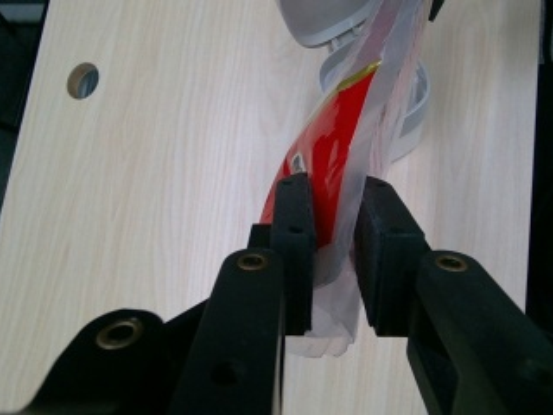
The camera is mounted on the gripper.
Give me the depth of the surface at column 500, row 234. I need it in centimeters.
~32 cm
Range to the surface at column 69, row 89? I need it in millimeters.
~502 mm
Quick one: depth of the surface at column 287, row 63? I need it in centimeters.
~41 cm
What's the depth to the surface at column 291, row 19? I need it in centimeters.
~26 cm
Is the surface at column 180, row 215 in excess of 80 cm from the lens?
no
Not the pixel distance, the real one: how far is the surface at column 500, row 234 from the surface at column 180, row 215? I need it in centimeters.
~32 cm
